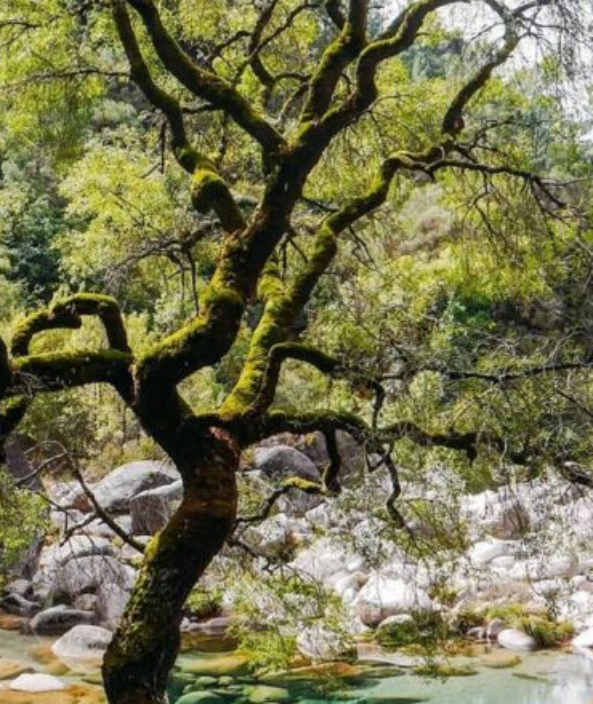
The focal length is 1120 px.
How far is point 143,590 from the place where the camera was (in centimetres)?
639

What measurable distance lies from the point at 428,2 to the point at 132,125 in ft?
18.5

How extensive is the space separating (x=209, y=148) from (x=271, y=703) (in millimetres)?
7628

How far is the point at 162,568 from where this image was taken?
6386 millimetres

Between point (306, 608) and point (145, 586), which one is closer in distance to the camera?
point (145, 586)

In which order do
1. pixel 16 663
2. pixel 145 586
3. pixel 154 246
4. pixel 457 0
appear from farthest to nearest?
1. pixel 16 663
2. pixel 154 246
3. pixel 457 0
4. pixel 145 586

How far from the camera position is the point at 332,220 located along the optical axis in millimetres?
7769

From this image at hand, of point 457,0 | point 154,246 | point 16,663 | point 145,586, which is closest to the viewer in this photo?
point 145,586

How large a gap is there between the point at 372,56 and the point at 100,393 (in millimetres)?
5182

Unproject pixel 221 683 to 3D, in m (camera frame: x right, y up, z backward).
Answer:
(-1.03, -4.57, -15.28)

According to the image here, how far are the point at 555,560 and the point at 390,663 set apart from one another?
15.8 ft

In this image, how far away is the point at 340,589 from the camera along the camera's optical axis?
19.6 meters

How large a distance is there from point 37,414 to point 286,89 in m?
3.67

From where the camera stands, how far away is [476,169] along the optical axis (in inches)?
327

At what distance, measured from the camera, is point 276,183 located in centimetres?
737

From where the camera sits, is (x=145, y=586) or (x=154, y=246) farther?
(x=154, y=246)

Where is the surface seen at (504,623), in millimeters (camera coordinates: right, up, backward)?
(3356, -4420, -18468)

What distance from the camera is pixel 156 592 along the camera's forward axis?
20.8 ft

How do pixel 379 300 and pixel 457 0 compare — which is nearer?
pixel 457 0

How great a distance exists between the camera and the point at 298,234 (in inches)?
396

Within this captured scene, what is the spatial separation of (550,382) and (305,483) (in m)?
1.74

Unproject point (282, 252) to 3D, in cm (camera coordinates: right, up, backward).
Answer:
(-12, 82, -929)

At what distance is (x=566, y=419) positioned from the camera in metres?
7.40
